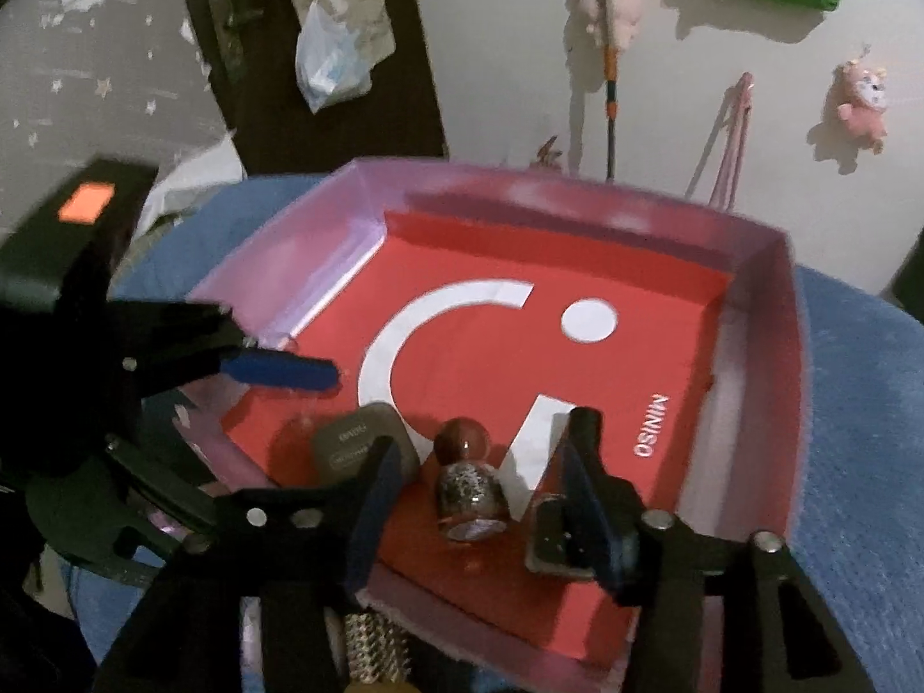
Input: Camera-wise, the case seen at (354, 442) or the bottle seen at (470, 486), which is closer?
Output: The bottle.
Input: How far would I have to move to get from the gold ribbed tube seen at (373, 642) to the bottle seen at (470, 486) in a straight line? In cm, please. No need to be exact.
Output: About 8 cm.
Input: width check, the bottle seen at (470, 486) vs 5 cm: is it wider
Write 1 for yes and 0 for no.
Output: 0
